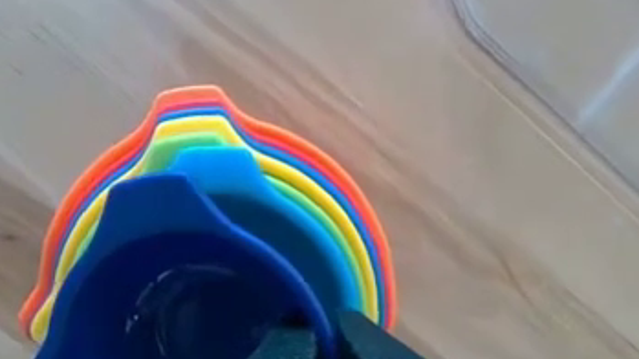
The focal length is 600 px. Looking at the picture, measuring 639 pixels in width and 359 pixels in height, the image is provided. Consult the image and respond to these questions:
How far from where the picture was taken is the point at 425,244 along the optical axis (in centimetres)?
19.7

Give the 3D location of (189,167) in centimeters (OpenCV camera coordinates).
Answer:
(-2.8, -0.2, 12.4)

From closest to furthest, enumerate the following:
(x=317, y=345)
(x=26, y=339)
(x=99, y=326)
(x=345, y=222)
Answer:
(x=317, y=345) → (x=99, y=326) → (x=345, y=222) → (x=26, y=339)

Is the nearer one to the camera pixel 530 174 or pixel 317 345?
pixel 317 345

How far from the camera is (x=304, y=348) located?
8.5 centimetres

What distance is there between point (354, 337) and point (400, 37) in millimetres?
131

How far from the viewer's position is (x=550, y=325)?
0.199m

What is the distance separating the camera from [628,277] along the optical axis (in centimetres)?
20.1

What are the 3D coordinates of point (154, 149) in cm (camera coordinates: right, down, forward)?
(-3.6, -0.6, 12.7)

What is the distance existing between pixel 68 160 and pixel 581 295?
6.86 inches

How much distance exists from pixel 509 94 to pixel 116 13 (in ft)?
0.427

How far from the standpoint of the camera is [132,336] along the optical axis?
0.401ft

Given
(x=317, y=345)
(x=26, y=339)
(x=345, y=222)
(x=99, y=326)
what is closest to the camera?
(x=317, y=345)

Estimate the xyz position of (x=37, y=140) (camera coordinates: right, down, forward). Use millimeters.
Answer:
(-92, -13, 190)

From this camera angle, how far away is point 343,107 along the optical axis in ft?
0.647

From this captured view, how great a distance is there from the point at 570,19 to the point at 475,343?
0.110m

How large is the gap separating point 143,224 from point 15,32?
0.120 metres

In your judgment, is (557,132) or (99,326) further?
(557,132)

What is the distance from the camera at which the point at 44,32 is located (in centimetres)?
19.1

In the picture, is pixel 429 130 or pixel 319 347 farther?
pixel 429 130

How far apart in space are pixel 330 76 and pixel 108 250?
10.8 cm

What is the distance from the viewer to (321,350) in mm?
89

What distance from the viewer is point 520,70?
0.202m
